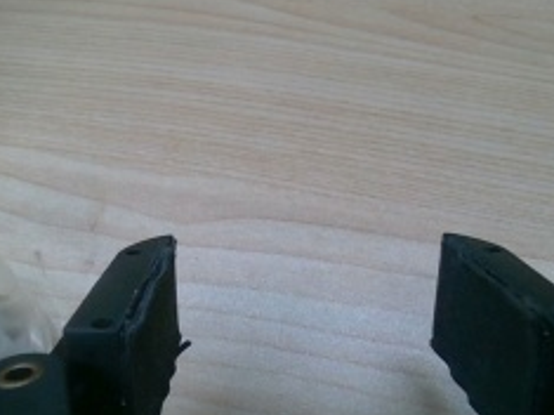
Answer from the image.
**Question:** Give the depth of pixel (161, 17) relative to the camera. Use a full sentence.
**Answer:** Seen from the camera, pixel (161, 17) lies at a depth of 8.4 in.

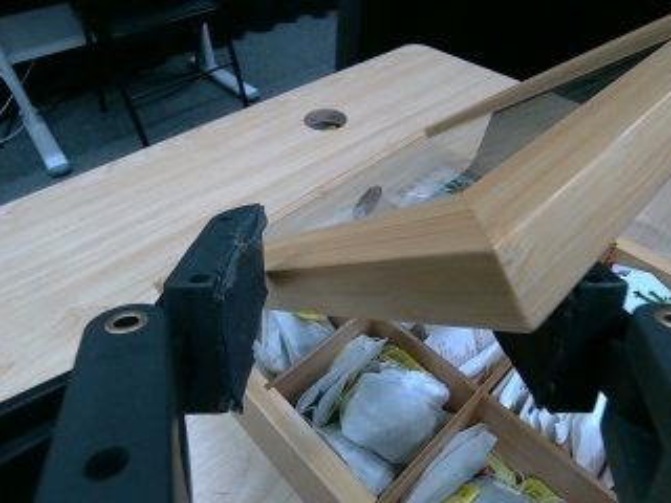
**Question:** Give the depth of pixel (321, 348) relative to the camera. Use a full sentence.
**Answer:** Seen from the camera, pixel (321, 348) lies at a depth of 8.8 in.

